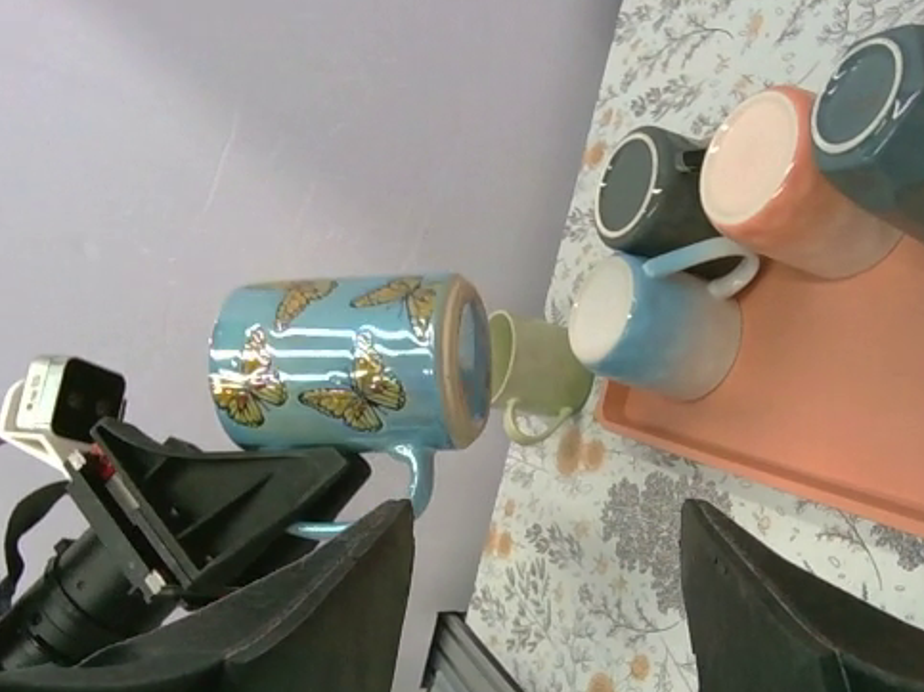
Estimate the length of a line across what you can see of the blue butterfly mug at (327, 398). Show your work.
Actual span ≈ 12.3 cm
Edge pixels: (216, 403), (489, 391)
Apparent span = sqrt((489 - 216)^2 + (403 - 391)^2) = 273 px
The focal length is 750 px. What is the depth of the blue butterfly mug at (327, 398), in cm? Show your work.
Depth = focal length * actual span / apparent span = 750 * 12.3 / 273 = 33.8 cm
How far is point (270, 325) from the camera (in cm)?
33.1
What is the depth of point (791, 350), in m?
0.471
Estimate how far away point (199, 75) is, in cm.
65.0
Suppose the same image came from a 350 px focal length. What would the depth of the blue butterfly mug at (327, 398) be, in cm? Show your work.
Depth = focal length * actual span / apparent span = 350 * 12.3 / 273 = 15.8 cm
